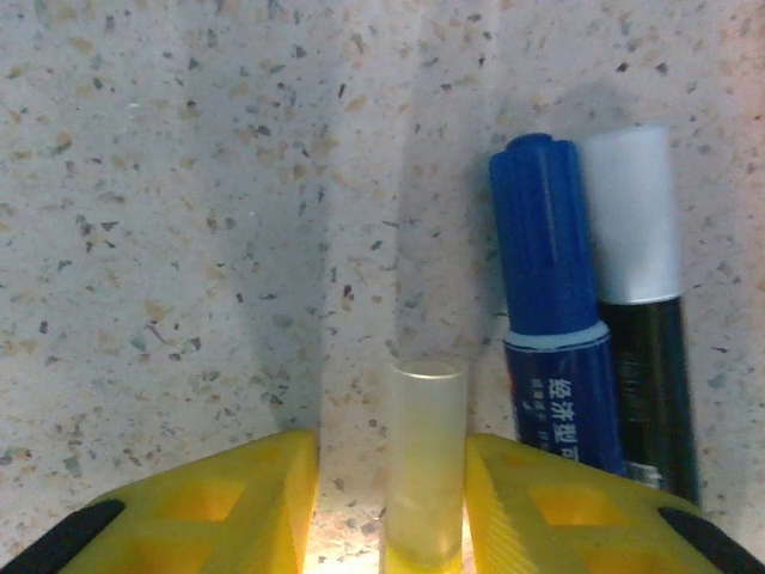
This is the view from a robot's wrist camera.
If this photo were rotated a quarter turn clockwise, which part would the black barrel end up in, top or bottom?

bottom

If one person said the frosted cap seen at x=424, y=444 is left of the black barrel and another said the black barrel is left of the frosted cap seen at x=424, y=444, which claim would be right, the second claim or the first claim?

the first claim

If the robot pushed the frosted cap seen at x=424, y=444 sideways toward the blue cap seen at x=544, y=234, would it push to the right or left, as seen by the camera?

right

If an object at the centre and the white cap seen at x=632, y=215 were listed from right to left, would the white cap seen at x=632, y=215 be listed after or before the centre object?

before

